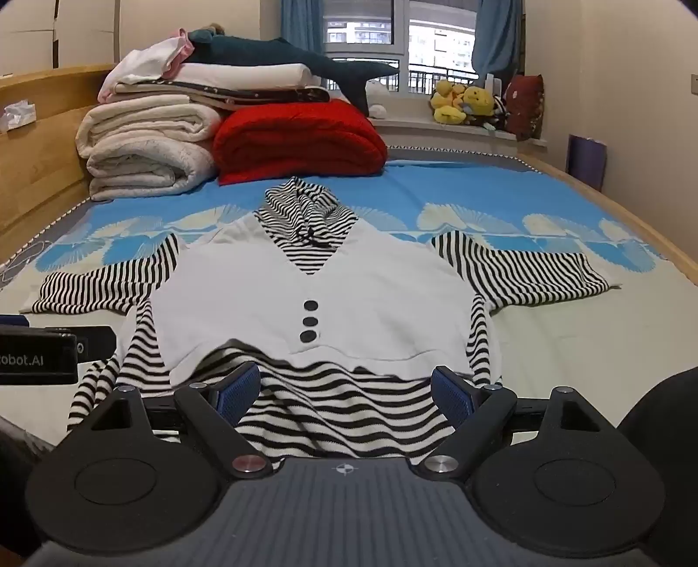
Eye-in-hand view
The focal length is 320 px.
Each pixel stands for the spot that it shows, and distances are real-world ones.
How long would a straight line from the spot at pixel (x=518, y=145) to the spot at pixel (x=440, y=216) be?
Answer: The straight-line distance between the spot at pixel (x=518, y=145) and the spot at pixel (x=440, y=216) is 114.0 cm.
How long would a straight line from the spot at pixel (x=365, y=379) to the spot at pixel (x=367, y=471) be?
Answer: The straight-line distance between the spot at pixel (x=365, y=379) and the spot at pixel (x=367, y=471) is 29.5 cm.
How long would a straight line from the spot at pixel (x=373, y=172) to the spot at pixel (x=341, y=21) be?
Answer: The straight-line distance between the spot at pixel (x=373, y=172) and the spot at pixel (x=341, y=21) is 167.0 cm.
Where along the depth axis is the spot at pixel (x=365, y=379), counting from the camera?
Answer: The camera sees the spot at pixel (x=365, y=379) at a depth of 34.3 cm.
Distance from camera: which is greater, the spot at pixel (x=373, y=172) or the spot at pixel (x=518, y=145)?
Answer: Of the spot at pixel (x=373, y=172) and the spot at pixel (x=518, y=145), the one farther from the camera is the spot at pixel (x=518, y=145).
How far does the camera sit from the spot at pixel (x=393, y=156)?
Answer: From the lens, the spot at pixel (x=393, y=156) is about 128.4 cm away.
